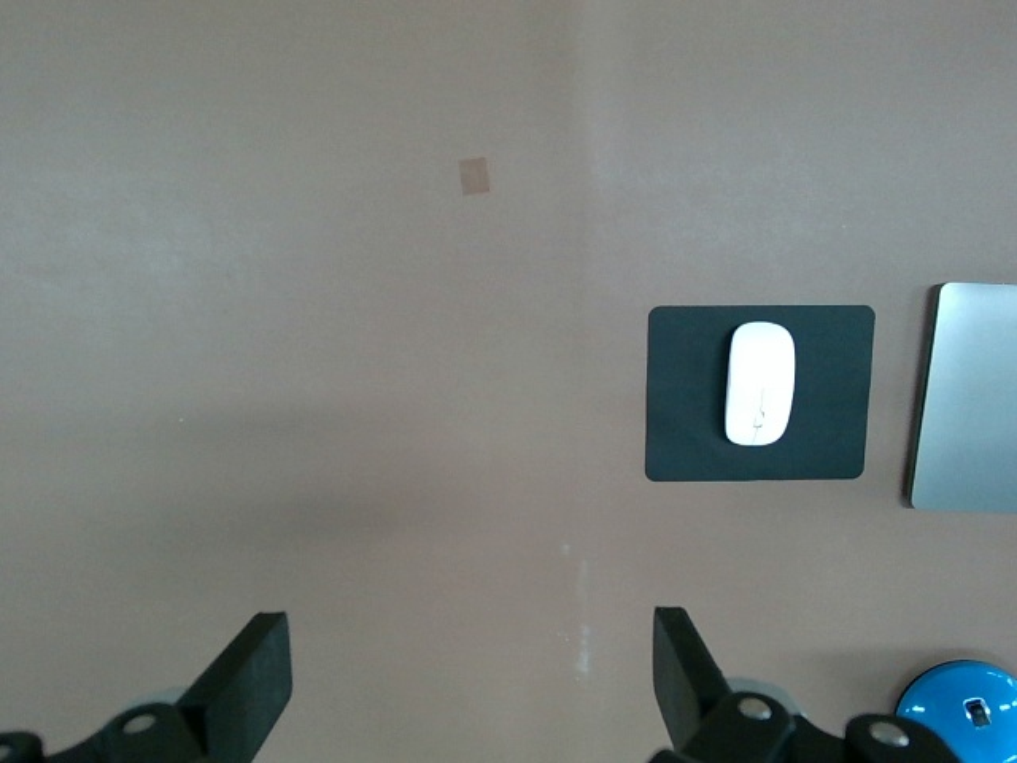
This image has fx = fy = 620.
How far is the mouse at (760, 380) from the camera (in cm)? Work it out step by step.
Physical size ≈ 11.2 cm
Edges: (756, 445), (765, 321)
Size in the image = √((765 − 756)² + (445 − 321)²) = 124 px
Distance = focal length × physical size / size in the image = 620 × 11.2 / 124 = 56.0 cm
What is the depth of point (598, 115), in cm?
53.0
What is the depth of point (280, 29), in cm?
51.8
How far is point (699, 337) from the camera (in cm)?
55.8
